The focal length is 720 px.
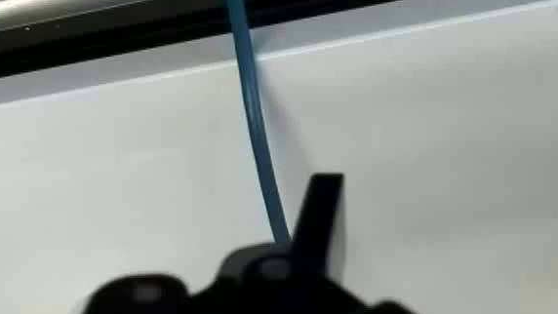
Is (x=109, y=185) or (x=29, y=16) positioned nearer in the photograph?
(x=109, y=185)

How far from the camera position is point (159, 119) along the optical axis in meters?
0.42

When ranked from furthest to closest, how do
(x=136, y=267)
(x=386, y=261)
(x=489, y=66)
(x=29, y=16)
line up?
(x=29, y=16) > (x=136, y=267) > (x=386, y=261) > (x=489, y=66)

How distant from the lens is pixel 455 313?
46.7cm

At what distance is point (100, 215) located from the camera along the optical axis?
0.47 meters

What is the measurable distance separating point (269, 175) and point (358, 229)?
82 mm

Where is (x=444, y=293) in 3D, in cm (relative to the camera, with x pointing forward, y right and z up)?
(45.8, 10.7, -8.9)

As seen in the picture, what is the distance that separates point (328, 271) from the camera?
12.8cm

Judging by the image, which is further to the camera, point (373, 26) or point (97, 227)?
point (97, 227)

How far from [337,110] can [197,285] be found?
166mm

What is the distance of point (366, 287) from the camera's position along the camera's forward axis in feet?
1.53

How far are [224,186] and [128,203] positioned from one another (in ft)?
0.20

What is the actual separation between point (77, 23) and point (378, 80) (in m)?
0.23

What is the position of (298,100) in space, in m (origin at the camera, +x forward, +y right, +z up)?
(0.395, 0.011, 0.031)

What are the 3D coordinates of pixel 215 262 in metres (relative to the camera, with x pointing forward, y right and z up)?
(0.475, -0.039, -0.068)

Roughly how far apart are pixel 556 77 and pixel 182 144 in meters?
0.21

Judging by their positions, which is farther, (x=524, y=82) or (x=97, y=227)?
(x=97, y=227)

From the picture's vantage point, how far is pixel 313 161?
1.366 feet

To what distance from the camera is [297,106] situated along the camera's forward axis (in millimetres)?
398

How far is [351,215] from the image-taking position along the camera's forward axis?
0.43 m

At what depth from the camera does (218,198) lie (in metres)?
0.45

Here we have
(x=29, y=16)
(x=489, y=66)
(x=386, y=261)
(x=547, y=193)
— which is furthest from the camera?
(x=29, y=16)

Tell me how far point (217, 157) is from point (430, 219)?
0.434 ft
